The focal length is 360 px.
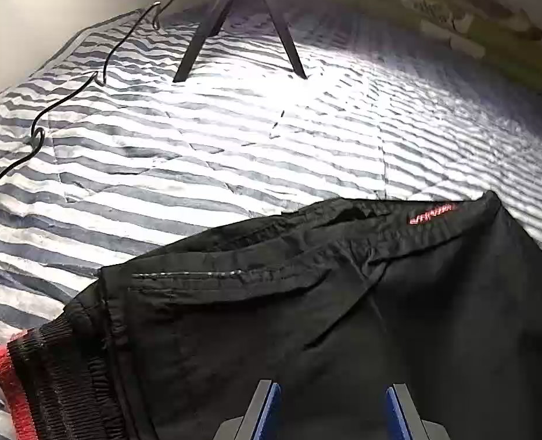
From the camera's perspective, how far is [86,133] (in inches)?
10.72

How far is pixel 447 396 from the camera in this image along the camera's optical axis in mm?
146

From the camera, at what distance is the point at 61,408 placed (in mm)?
107

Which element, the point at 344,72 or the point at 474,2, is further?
the point at 474,2

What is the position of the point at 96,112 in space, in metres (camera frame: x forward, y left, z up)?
(0.295, 0.162, 0.105)

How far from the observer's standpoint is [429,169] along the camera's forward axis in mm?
316

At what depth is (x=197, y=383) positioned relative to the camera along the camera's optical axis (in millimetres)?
128

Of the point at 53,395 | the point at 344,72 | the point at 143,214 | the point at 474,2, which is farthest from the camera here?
the point at 474,2

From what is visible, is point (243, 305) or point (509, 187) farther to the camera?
point (509, 187)

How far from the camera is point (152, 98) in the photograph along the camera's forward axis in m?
0.33

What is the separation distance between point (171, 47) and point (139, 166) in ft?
0.92

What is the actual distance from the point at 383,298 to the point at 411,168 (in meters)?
0.18

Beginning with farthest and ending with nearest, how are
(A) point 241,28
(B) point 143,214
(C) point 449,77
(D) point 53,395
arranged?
(C) point 449,77, (A) point 241,28, (B) point 143,214, (D) point 53,395

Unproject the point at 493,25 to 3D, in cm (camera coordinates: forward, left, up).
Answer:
(91.7, -68.3, 71.0)

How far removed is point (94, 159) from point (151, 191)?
0.07 m

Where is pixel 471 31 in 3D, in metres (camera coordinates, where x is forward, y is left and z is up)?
(0.952, -0.614, 0.679)

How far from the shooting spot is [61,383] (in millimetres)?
112

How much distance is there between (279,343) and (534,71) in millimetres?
1351

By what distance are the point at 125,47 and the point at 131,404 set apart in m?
0.46

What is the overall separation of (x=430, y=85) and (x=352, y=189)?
1.329ft

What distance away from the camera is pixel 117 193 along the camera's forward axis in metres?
0.23

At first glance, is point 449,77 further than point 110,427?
Yes

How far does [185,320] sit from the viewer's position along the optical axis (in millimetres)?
141
